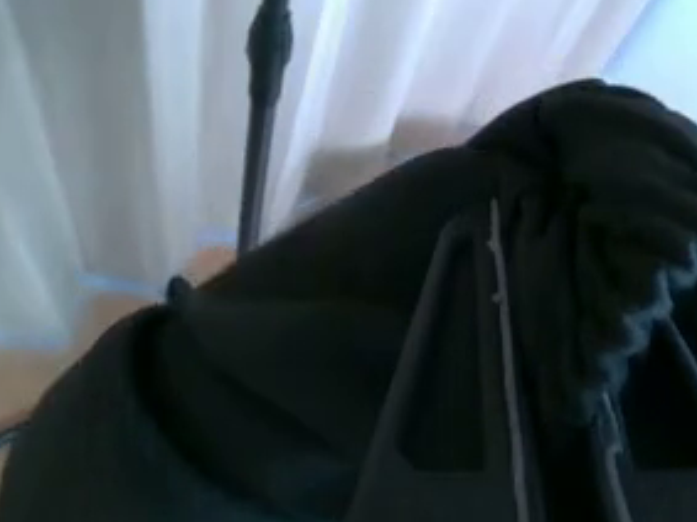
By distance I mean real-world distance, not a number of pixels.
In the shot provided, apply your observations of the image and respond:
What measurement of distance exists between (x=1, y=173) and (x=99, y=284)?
452mm

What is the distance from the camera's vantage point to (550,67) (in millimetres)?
1541

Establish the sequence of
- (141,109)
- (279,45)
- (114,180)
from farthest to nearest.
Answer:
(114,180) > (141,109) > (279,45)

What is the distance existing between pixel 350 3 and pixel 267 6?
0.505 meters

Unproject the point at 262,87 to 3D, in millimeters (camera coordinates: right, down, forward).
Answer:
(-67, -141, 667)

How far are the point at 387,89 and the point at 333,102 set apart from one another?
0.295 ft

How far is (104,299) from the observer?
54.33 inches

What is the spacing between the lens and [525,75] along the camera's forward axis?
59.38 inches

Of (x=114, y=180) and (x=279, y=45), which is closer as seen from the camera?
(x=279, y=45)

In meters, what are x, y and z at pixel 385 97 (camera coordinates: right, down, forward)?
(0.059, -0.251, 1.238)

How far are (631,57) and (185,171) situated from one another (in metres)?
0.916

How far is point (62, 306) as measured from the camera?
1.235 m

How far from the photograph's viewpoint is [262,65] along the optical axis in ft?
2.122

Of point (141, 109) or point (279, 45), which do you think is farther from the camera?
point (141, 109)

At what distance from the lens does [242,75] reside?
106.9cm

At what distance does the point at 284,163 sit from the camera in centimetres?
122.7

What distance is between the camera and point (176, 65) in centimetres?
95.4

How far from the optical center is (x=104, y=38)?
86.0 centimetres

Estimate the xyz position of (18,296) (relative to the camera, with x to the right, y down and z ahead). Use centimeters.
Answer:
(-42.9, 4.6, 113.6)

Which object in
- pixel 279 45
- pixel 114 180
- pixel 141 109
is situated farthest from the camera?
pixel 114 180

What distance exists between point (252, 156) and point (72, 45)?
0.259 metres

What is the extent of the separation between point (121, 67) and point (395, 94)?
1.525 ft
